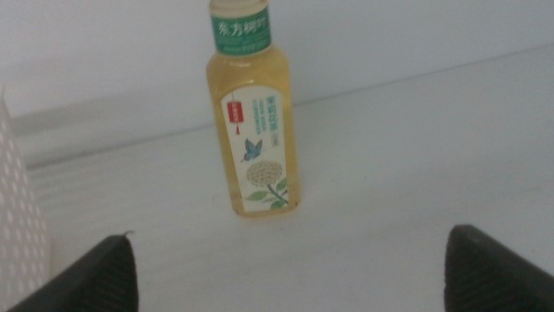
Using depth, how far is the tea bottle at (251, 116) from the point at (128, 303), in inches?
10.6 inches
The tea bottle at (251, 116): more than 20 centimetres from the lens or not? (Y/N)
Y
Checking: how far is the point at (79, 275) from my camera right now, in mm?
96 millimetres
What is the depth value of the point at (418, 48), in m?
0.570 metres
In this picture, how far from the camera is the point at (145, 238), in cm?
42.9 centimetres
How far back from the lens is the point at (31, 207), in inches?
15.3 inches
